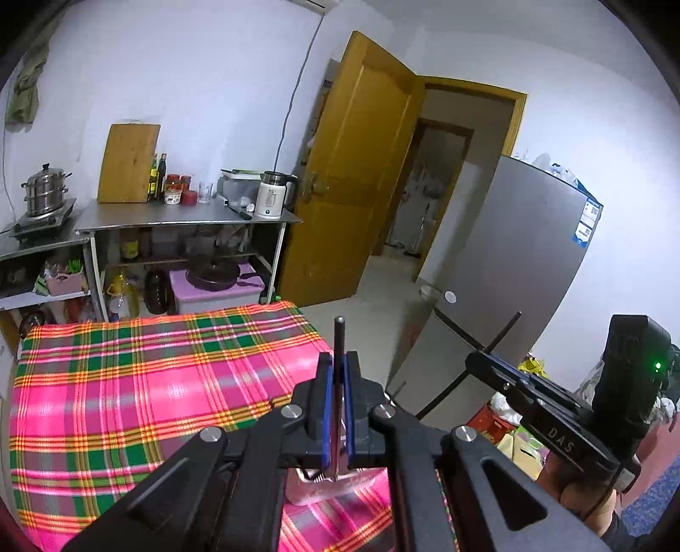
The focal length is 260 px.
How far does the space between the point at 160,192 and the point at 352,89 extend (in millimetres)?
1238

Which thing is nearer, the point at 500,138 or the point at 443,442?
the point at 443,442

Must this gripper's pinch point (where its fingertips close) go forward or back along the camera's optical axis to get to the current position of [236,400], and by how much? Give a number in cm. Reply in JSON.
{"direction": "forward", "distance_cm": 27.7}

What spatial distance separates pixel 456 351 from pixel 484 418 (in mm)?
450

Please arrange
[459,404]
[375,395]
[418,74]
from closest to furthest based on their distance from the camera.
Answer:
[375,395] < [459,404] < [418,74]

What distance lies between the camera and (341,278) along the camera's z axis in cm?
210.9

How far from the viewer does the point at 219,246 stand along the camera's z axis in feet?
4.812

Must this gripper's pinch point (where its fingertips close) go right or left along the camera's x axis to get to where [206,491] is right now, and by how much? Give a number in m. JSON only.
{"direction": "left", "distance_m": 0.031}

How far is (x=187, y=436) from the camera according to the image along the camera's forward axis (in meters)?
0.311

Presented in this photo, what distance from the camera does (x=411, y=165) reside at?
10.125 ft

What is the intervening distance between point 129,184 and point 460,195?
2.934 metres

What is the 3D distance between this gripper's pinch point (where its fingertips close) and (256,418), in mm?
343

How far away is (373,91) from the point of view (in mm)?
1263

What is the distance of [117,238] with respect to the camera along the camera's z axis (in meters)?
1.009

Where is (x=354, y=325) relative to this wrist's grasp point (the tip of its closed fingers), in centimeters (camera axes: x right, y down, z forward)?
(14.3, 21.6, 184.4)

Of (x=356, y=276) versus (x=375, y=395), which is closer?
(x=375, y=395)

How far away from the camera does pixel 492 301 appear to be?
93.4cm

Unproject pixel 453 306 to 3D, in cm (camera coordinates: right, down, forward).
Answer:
(51.8, 6.4, 107.5)

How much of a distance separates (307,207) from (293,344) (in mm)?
1108

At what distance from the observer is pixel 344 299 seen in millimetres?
2257

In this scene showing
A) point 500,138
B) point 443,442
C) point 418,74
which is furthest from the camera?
point 500,138

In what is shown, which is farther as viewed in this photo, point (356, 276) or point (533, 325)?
point (356, 276)

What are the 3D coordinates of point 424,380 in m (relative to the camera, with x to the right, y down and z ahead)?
(0.452, 0.451, 1.225)

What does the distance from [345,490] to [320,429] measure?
1.147ft

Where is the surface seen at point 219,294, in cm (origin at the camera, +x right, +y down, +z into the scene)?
(-60.5, 1.5, 127.6)

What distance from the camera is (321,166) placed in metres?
1.395

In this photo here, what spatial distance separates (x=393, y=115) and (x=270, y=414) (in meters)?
1.916
